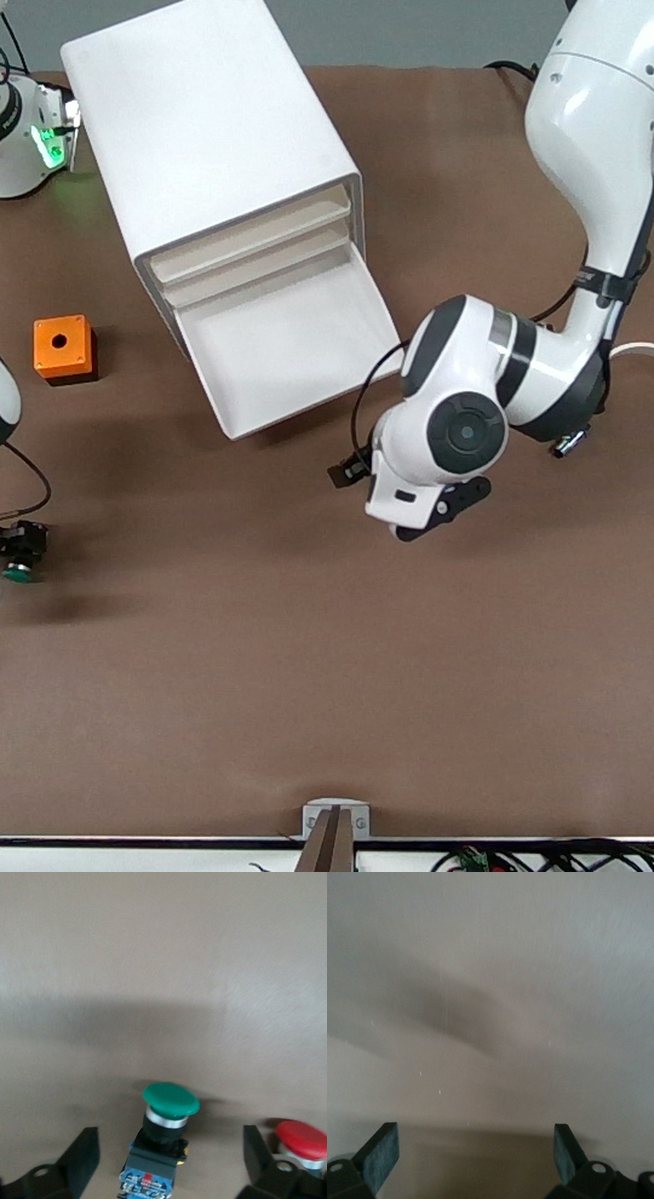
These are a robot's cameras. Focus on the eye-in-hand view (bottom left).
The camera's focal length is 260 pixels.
Should the jaws be shifted right to match up with the red-capped button at (306, 1140)? Yes or no?
=> yes
For alignment with the green button at (167, 1124), what lateral step should the arm take? Reply in plain English.
=> The left/right displacement of the green button at (167, 1124) relative to the tool tip is 0.3 cm to the left.
fingertips to the green button at (167, 1124), forward component along the gripper's axis only? Reply in plain English.
=> The fingertips would draw even with the green button at (167, 1124) after a forward move of 0.7 cm.
how far ahead of the gripper tips is the red-capped button at (306, 1140) along its axis
Reply in plain English.
=> Projected onto the approach axis, the distance from the fingertips to the red-capped button at (306, 1140) comes to 0.7 cm.
